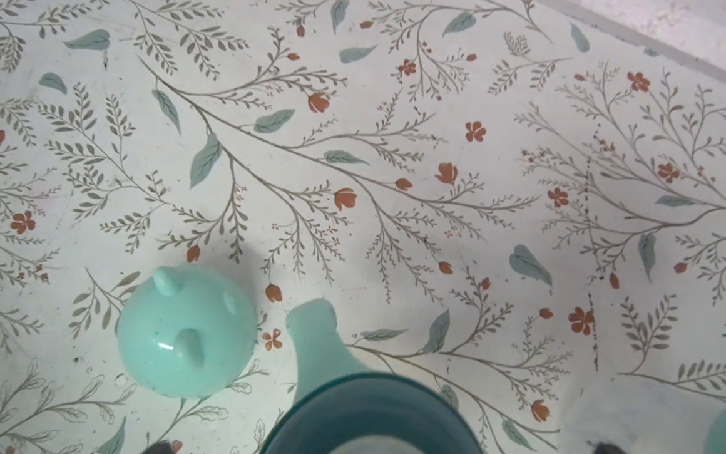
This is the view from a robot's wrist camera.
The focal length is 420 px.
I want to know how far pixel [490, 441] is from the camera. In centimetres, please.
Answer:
roughly 24.0 cm
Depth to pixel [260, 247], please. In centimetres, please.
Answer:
roughly 27.7 cm
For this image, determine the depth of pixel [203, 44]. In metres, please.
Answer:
roughly 0.328 m
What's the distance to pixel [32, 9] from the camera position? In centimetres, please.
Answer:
roughly 33.4 cm
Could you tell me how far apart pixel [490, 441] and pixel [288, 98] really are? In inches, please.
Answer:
roughly 10.0 in
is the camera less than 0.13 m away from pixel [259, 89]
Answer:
no
